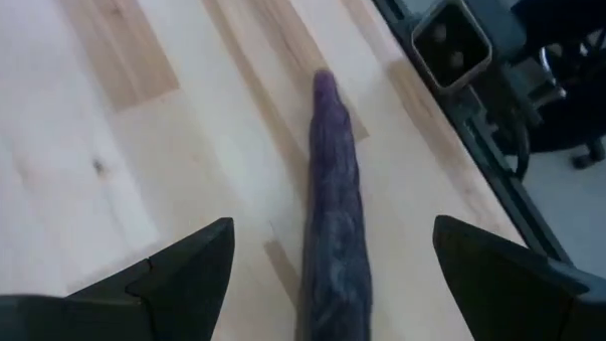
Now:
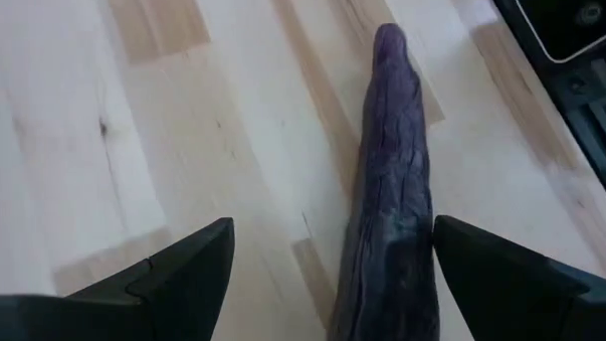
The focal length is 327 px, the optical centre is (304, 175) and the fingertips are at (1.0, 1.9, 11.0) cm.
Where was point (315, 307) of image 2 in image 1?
[285, 290]
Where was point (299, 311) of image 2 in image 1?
[274, 295]
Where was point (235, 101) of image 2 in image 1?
[206, 134]
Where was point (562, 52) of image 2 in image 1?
[447, 82]
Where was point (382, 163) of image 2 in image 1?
[325, 175]
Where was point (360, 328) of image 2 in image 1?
[320, 300]
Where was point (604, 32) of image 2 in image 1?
[469, 68]
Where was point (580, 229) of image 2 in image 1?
[469, 210]
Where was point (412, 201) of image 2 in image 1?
[348, 201]
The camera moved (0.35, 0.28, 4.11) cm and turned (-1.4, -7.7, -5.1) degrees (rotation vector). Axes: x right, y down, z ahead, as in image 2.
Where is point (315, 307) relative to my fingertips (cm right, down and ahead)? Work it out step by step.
In image 1: (285, 290)
Lens distortion: small
Corrected for the turn = (285, 290) rotated by (1.4, 7.7, 5.1) degrees = (319, 281)
Disparity in y = 281 − 307 = -26 px
Pixels from centre = 281 − 175 = 106 px
Depth = (focal length × move down − pixels from centre × move ahead) / disparity = (327 × 0.28 − 106 × 4.11) / (-26) = (91.56 − 435.66) / (-26) = -344.1 / (-26) = 13.2 cm
Right of the camera = (x − centre x) × depth / focal length = (315 − 304) × 13.2 / 327 = 0.4 cm
Down from the camera = (y − centre y) × depth / focal length = (307 − 175) × 13.2 / 327 = 5.3 cm
From the fingertips = (right, down, depth) − fingertips = (0.4, 5.3, 13.2) − (1.0, 1.9, 11.0) = (-0.6, 3.4, 2.2) cm
Between the fingers? no
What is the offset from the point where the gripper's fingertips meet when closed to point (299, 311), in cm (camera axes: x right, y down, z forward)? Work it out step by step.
In image 1: (274, 295)
Lens distortion: small
Corrected for the turn = (274, 295) rotated by (1.4, 7.7, 5.1) degrees = (308, 284)
Disparity in y = 284 − 311 = -27 px
Pixels from centre = 284 − 175 = 109 px
Depth = (focal length × move down − pixels from centre × move ahead) / disparity = (327 × 0.28 − 109 × 4.11) / (-27) = (91.56 − 447.99) / (-27) = -356.43 / (-27) = 13.2 cm
Right of the camera = (x − centre x) × depth / focal length = (299 − 304) × 13.2 / 327 = -0.2 cm
Down from the camera = (y − centre y) × depth / focal length = (311 − 175) × 13.2 / 327 = 5.5 cm
From the fingertips = (right, down, depth) − fingertips = (-0.2, 5.5, 13.2) − (1.0, 1.9, 11.0) = (-1.2, 3.6, 2.2) cm
Between the fingers? no
